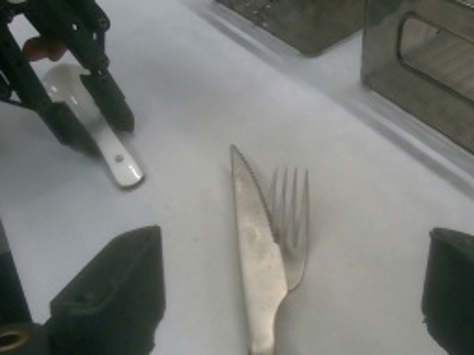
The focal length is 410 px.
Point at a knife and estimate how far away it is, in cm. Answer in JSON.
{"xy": [264, 283], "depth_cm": 18.2}
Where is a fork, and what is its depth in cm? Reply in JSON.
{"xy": [288, 219], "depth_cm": 22.0}
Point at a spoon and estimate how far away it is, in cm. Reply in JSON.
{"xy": [66, 90], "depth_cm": 28.6}
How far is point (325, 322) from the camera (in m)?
0.183
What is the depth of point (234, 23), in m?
0.351
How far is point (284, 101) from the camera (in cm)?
28.1
